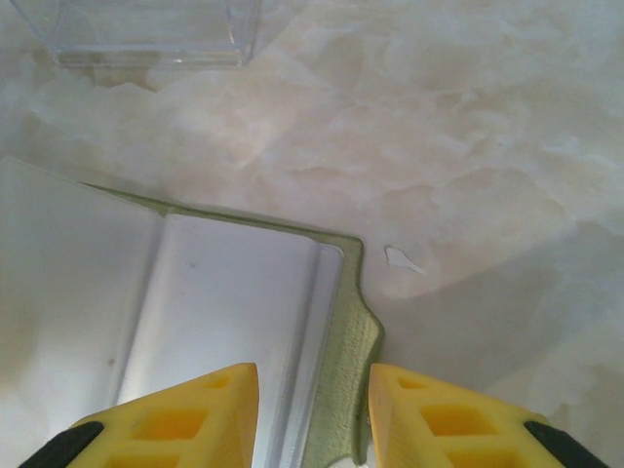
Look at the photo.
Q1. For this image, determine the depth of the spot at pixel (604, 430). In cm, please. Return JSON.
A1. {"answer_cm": 12.5}

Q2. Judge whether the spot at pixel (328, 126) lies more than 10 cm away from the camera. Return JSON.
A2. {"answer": true}

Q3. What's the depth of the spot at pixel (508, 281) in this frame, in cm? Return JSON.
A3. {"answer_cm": 13.8}

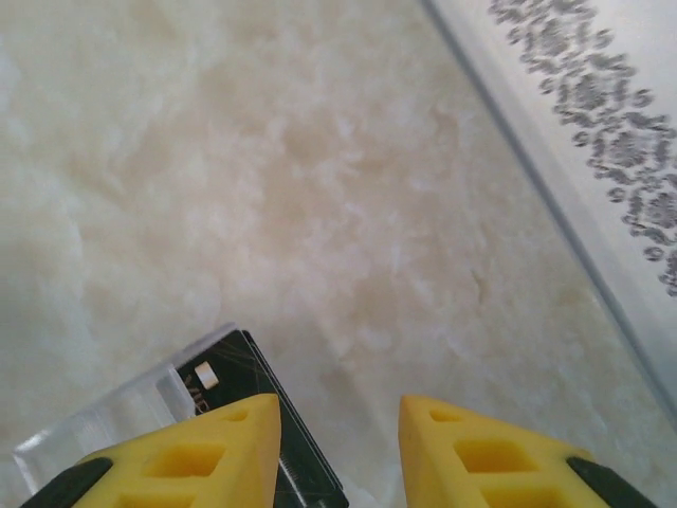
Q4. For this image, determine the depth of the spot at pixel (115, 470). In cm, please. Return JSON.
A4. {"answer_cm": 6.1}

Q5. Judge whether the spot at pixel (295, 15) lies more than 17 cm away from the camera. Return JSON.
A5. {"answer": true}

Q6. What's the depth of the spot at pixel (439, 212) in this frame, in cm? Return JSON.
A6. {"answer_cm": 34.6}

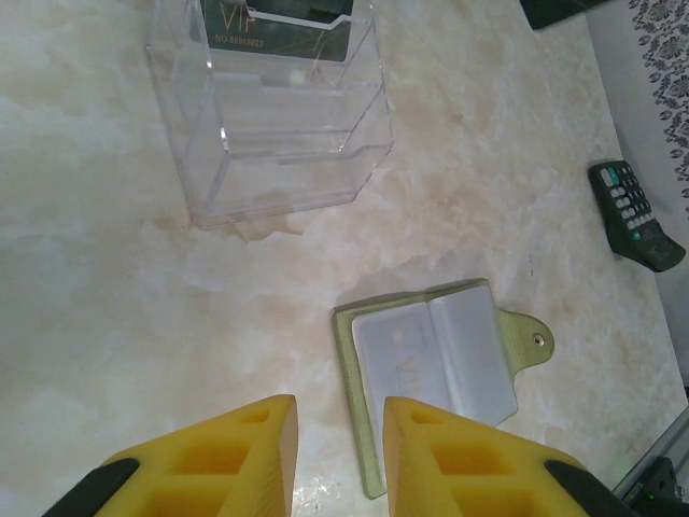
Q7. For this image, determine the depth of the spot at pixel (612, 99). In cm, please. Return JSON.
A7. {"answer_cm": 66.3}

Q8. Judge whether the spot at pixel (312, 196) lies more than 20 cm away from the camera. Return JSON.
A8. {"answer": true}

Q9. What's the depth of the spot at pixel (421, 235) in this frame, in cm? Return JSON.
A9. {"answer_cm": 30.5}

